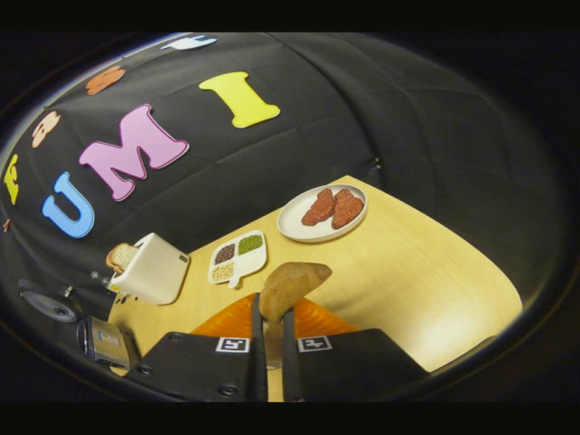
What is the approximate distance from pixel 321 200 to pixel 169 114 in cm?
50.5

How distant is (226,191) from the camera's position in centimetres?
54.4

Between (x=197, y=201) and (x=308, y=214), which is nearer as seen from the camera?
(x=308, y=214)

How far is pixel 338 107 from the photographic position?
1.597 feet

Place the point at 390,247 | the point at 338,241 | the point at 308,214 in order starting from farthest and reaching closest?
the point at 308,214 → the point at 338,241 → the point at 390,247

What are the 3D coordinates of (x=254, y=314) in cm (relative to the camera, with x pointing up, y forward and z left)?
(-7.0, 10.0, 2.1)

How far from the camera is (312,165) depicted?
0.582 meters

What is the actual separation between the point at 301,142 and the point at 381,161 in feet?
1.164

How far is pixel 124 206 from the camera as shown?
431 mm

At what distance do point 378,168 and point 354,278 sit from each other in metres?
0.620

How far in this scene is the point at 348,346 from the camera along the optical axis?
0.058 m

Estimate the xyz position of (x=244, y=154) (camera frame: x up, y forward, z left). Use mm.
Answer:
(214, 499, 127)

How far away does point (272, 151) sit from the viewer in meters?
0.520

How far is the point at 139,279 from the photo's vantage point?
0.274 metres

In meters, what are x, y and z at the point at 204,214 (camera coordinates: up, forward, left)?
(0.014, 0.560, 0.280)

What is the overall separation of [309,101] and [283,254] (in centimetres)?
51.5

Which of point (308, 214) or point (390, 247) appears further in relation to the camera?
point (308, 214)

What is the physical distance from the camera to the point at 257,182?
559 millimetres

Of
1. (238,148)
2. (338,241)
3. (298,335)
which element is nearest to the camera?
(298,335)

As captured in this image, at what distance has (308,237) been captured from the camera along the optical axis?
1.067 ft

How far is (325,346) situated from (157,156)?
1.972 feet

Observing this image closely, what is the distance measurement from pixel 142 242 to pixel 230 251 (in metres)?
0.254

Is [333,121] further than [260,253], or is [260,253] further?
[333,121]
